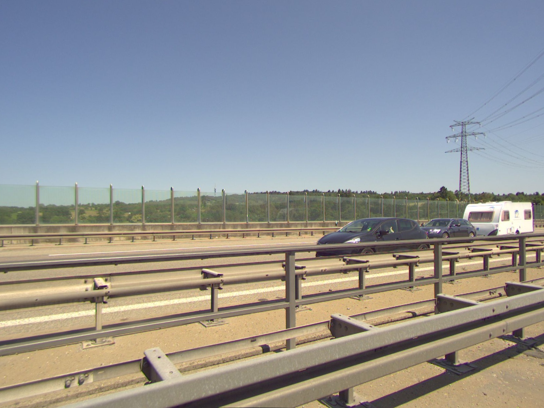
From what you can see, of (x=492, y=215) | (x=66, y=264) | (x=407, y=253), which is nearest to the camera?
(x=407, y=253)

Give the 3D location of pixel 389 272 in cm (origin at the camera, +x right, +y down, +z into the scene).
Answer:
(291, 163, 851)

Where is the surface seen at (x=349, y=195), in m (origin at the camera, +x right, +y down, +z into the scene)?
(7.46, -0.81, 33.11)

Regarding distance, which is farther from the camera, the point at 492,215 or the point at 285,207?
the point at 285,207

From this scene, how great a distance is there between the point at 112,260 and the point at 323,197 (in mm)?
22281

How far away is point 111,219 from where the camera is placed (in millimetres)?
20977

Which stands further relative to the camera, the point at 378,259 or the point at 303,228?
the point at 303,228

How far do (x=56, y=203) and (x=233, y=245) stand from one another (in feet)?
37.2

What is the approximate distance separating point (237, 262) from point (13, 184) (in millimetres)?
15868

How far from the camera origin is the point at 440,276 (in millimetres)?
7560

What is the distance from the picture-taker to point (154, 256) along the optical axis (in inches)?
485

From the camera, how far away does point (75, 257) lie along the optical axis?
38.9 feet

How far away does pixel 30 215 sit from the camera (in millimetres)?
18707

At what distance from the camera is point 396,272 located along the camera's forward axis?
836 centimetres

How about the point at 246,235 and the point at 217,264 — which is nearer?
the point at 217,264

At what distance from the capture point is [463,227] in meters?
20.5

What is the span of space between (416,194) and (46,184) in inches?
1396

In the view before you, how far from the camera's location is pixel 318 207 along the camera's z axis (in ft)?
102

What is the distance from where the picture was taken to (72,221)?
19.9 metres

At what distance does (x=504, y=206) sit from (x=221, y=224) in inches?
779

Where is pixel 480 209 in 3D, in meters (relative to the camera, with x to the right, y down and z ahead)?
(14.98, 0.42, 24.96)

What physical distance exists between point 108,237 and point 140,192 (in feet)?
11.4

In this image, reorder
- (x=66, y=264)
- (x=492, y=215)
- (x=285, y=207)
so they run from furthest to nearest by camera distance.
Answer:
(x=285, y=207)
(x=492, y=215)
(x=66, y=264)
